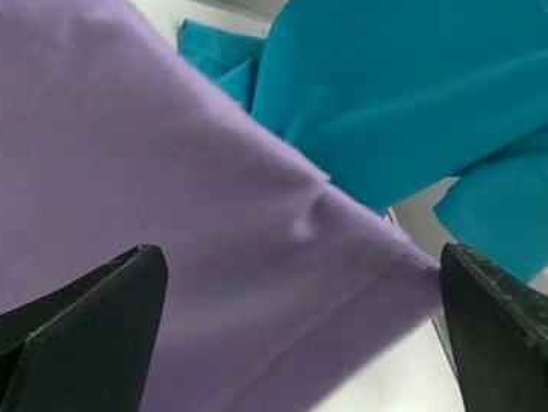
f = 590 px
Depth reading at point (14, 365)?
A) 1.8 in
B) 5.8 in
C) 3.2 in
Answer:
C
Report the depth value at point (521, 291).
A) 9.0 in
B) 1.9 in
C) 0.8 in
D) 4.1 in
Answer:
D
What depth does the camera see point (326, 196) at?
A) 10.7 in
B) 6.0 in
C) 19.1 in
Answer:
B
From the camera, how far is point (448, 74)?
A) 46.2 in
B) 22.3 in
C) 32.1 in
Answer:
B
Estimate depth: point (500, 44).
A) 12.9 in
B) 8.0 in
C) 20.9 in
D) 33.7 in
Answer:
C
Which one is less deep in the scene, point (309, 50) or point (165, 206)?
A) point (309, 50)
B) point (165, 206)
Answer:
B
